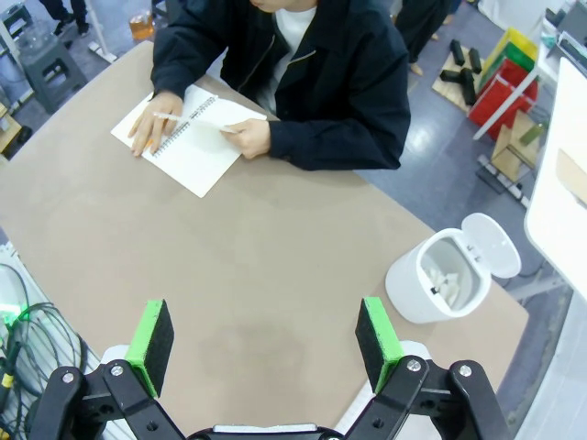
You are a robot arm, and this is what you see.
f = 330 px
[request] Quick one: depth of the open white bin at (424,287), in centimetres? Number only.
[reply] 46.4
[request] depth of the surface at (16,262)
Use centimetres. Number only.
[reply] 64.1
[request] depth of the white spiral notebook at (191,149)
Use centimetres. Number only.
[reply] 64.7
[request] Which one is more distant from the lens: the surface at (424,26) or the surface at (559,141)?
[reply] surface at (424,26)
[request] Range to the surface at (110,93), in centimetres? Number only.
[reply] 67.9
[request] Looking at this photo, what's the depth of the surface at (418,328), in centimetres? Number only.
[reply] 57.5
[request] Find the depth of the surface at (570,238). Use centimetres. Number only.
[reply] 69.6
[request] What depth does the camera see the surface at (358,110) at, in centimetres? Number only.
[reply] 62.0
